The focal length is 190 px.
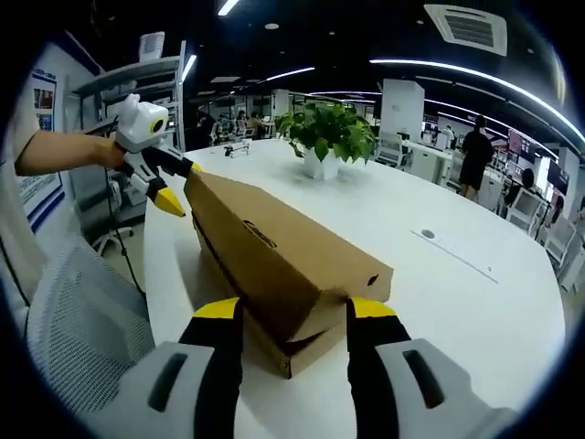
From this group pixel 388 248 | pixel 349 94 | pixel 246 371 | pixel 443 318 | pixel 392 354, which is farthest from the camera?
pixel 349 94

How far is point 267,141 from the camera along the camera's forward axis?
5.466 ft

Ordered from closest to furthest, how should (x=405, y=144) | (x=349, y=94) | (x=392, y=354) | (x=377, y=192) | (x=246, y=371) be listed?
(x=392, y=354) → (x=246, y=371) → (x=377, y=192) → (x=405, y=144) → (x=349, y=94)

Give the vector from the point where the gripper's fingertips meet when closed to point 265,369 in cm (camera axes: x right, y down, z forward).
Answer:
(-4.3, 12.3, 4.3)

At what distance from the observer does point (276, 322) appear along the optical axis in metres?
0.100

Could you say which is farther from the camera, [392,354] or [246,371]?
[246,371]

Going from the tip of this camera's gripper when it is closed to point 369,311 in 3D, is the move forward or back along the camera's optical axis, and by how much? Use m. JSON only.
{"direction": "back", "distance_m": 0.041}

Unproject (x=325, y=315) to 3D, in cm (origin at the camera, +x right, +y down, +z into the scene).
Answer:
(1.9, 5.8, 10.1)

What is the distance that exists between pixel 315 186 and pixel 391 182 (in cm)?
36.0

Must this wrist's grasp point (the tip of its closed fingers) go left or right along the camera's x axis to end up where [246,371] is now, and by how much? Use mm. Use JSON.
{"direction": "left", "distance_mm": 66}

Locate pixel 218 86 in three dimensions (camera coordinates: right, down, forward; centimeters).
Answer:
(-259.5, -454.7, 526.8)

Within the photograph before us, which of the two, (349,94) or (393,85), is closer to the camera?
(393,85)

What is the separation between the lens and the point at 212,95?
5401mm

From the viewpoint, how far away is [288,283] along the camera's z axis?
0.329ft

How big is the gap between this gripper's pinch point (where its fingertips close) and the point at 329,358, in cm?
13.4

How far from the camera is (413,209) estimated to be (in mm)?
531

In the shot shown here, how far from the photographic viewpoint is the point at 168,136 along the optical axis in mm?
1738

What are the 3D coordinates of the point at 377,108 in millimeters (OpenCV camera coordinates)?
(2601, -3339, 4884)

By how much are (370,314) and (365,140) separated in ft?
2.161

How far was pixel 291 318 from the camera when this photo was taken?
3.70 inches

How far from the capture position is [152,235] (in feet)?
1.265

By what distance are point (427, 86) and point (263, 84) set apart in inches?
212.96

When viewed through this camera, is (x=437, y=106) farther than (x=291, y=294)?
Yes

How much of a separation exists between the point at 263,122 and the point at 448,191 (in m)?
5.520

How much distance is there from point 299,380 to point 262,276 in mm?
156

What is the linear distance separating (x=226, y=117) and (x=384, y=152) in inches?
203.89

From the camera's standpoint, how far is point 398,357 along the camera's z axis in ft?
0.158
